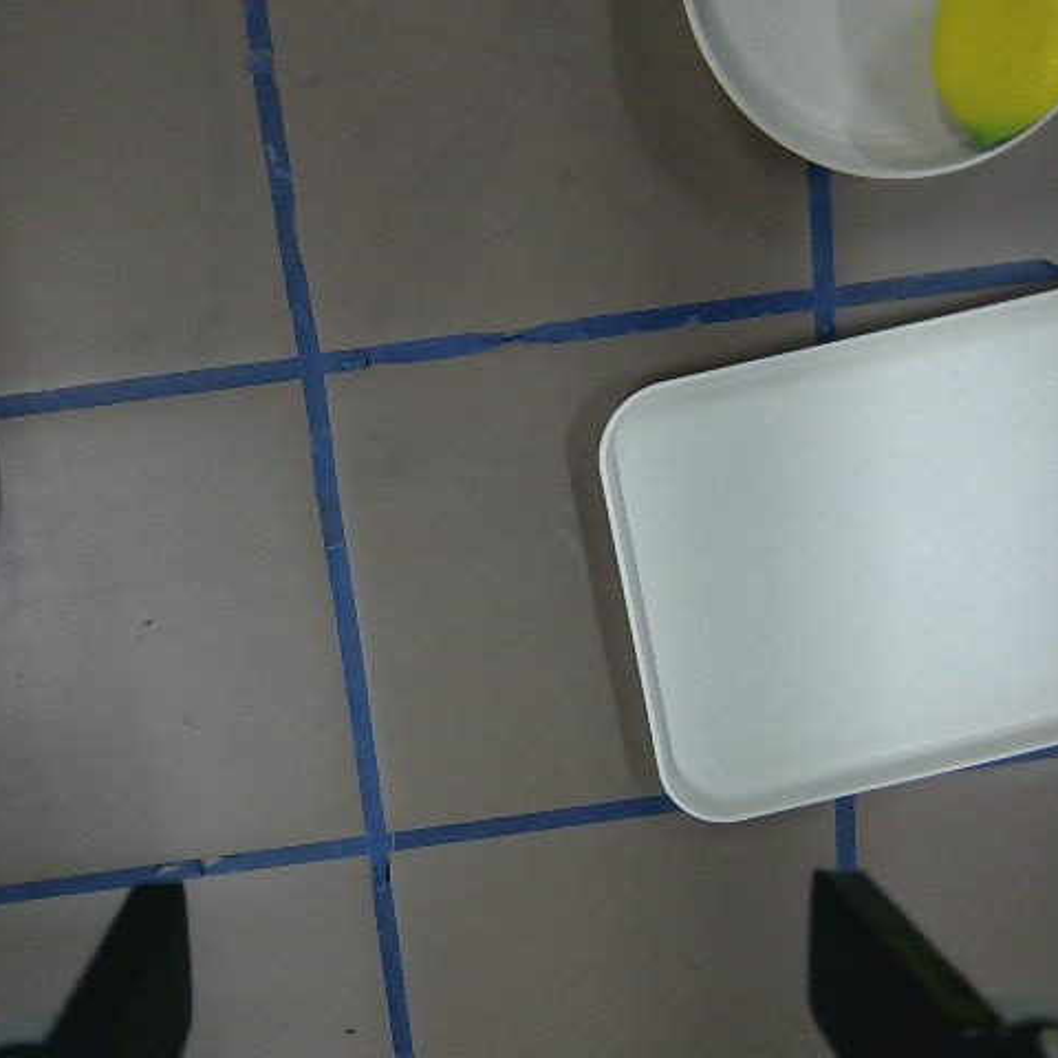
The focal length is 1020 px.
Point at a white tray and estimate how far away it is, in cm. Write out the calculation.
Position in the image: (865, 527)
Opposite edges: (845, 342), (945, 769)
Apparent size = sqrt((945 - 845)^2 + (769 - 342)^2) = 439 px
Actual size: about 22.4 cm
Distance from the camera = focal length * actual size / apparent size = 1020 * 22.4 / 439 = 52.0 cm
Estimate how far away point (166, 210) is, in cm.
45.1
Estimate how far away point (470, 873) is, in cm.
52.0
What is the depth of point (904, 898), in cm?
53.4
